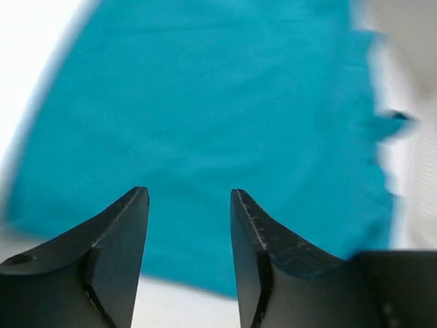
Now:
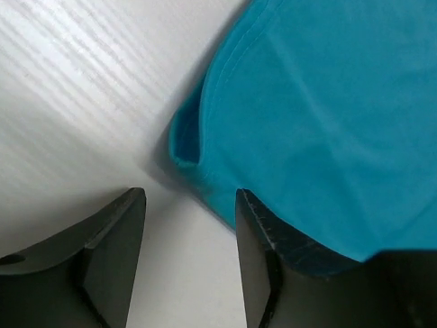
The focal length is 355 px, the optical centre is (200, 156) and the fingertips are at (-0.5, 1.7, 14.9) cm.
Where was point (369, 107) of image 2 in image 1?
[205, 124]
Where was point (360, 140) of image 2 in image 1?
[206, 152]
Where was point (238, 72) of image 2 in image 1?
[46, 143]
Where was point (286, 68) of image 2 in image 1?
[101, 123]
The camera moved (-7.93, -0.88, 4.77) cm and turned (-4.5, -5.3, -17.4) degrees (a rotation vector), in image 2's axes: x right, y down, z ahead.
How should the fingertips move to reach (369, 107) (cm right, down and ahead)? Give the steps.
Same point in image 1: (205, 124)
Lens distortion: small
Without the rotation = (205, 124) rotated by (4.5, 5.3, 17.4) degrees = (251, 104)
Disparity in x = 251 - 369 = -118 px
Pixels from centre = 251 - 200 = 51 px
Depth = (focal length * move right - pixels from centre * move ahead) / disparity = (355 * (-7.93) - 51 * 4.77) / (-118) = (-2815.15 - 243.27) / (-118) = -3058.42 / (-118) = 25.9 cm
Right of the camera: about 12.5 cm
Down from the camera: about -3.6 cm
From the fingertips = (right, down, depth) - fingertips = (12.5, -3.6, 25.9) - (-0.5, 1.7, 14.9) = (13.0, -5.3, 11.0) cm
Between the fingers? no
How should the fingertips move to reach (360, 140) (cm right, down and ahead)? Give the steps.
Same point in image 1: (206, 152)
Lens distortion: small
Without the rotation = (206, 152) rotated by (4.5, 5.3, 17.4) degrees = (244, 131)
Disparity in x = 244 - 360 = -116 px
Pixels from centre = 244 - 200 = 44 px
Depth = (focal length * move right - pixels from centre * move ahead) / disparity = (355 * (-7.93) - 44 * 4.77) / (-116) = (-2815.15 - 209.88) / (-116) = -3025.03 / (-116) = 26.1 cm
Right of the camera = (x - centre x) * depth / focal length = (360 - 200) * 26.1 / 355 = 11.8 cm
Down from the camera = (y - centre y) * depth / focal length = (140 - 156) * 26.1 / 355 = -1.2 cm
From the fingertips = (right, down, depth) - fingertips = (11.8, -1.2, 26.1) - (-0.5, 1.7, 14.9) = (12.3, -2.9, 11.2) cm
Between the fingers? no
